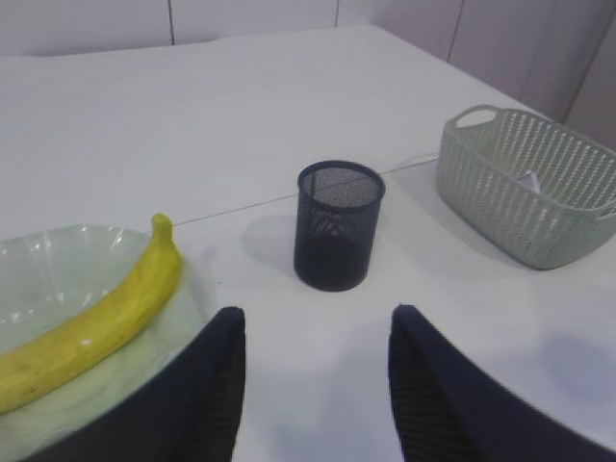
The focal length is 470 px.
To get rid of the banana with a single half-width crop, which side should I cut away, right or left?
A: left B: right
A
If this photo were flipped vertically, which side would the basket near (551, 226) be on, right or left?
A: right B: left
A
